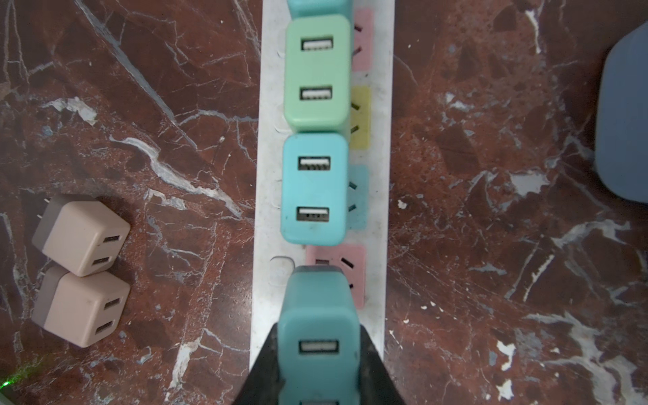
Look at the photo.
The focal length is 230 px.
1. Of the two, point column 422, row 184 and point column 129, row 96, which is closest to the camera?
Point column 422, row 184, I think.
